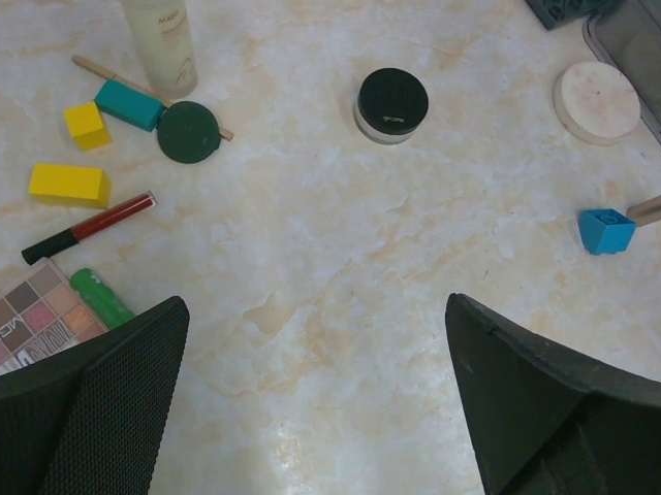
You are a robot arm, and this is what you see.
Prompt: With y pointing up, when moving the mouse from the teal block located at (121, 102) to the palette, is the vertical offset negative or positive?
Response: negative

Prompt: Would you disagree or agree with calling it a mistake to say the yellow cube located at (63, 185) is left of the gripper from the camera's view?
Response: disagree

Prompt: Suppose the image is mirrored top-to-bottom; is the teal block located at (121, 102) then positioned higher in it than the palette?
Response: no

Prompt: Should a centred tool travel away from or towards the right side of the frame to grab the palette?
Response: away from

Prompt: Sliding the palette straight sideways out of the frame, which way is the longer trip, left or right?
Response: right

